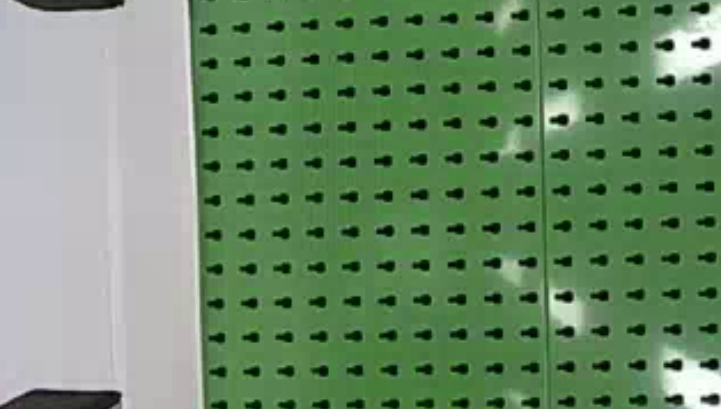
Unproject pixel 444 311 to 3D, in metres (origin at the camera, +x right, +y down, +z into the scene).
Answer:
(0.117, 0.149, 0.695)

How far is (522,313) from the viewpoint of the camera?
2.254ft

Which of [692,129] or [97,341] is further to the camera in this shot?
[692,129]

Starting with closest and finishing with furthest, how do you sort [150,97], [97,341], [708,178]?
[97,341], [150,97], [708,178]

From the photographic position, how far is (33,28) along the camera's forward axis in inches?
20.93

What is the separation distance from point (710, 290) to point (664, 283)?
6.6 centimetres

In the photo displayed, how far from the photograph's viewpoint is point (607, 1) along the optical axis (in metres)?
0.678

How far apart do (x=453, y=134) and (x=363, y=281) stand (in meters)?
0.242

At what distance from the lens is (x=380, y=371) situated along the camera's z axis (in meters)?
0.701

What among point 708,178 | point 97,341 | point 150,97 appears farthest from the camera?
point 708,178

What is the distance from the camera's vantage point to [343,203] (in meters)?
0.705

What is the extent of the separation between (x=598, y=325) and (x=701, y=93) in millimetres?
351

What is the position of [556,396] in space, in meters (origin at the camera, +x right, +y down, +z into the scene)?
(0.272, 0.266, 0.682)

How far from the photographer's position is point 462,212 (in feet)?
2.274

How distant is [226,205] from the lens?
2.351ft

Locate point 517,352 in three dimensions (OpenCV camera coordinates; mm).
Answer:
(219, 206, 687)

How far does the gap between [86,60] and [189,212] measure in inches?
9.13

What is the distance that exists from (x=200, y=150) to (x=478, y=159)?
39.6 centimetres

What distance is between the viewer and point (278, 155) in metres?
0.711

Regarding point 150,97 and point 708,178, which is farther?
point 708,178

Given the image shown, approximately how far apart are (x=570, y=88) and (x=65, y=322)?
2.296ft

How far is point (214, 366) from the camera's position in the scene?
71.8 centimetres

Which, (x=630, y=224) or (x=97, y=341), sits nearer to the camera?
(x=97, y=341)
